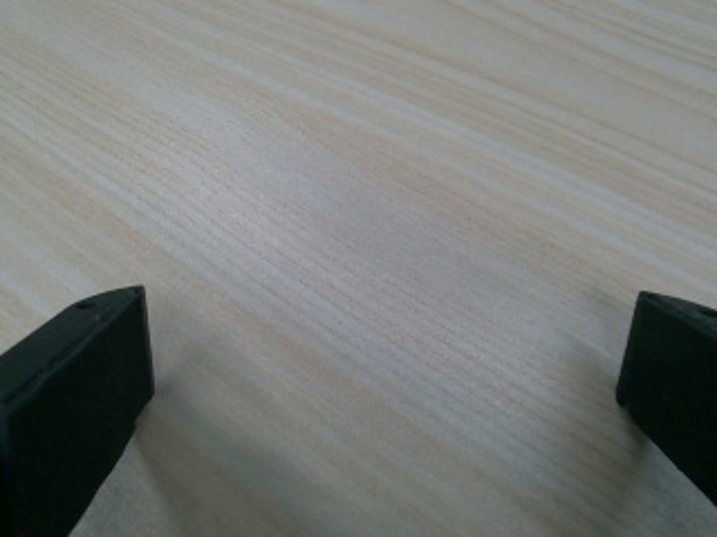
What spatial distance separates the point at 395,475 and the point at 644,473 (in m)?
0.05

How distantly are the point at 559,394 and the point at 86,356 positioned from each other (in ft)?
0.28

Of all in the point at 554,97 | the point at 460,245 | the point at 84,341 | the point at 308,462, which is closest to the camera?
the point at 84,341

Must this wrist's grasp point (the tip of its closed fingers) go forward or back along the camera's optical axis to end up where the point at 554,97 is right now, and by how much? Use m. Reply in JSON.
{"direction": "forward", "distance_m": 0.024}

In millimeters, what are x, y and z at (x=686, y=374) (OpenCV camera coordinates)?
(48, 16, 73)

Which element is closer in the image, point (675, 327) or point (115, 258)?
point (675, 327)

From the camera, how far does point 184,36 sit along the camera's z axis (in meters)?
0.14

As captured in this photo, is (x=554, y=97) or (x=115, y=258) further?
(x=554, y=97)

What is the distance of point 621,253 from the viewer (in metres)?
0.12

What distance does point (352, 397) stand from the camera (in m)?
0.10

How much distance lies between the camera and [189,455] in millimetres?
92

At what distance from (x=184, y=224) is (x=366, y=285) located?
0.150 feet

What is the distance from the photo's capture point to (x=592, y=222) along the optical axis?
11.8 cm

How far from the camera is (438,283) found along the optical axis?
0.11 metres

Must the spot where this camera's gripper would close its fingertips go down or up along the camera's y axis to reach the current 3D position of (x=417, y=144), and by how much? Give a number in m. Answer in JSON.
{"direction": "up", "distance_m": 0.039}

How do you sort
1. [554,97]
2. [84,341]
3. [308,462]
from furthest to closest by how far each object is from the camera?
[554,97], [308,462], [84,341]

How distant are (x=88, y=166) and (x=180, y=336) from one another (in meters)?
0.05

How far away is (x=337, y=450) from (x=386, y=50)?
4.40 inches

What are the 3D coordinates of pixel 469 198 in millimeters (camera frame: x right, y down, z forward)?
(27, -17, 121)

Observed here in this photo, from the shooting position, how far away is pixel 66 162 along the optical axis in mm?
121

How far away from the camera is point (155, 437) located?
0.09 meters

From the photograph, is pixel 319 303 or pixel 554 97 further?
pixel 554 97

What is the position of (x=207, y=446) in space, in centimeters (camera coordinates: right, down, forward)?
(-2.9, 3.5, 9.3)

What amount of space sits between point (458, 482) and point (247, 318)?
5.3 cm

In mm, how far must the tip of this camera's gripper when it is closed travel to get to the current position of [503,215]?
37

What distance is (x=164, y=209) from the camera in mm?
116

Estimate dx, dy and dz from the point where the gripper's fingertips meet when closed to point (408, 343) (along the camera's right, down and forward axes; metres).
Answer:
(0.007, 0.009, -0.010)
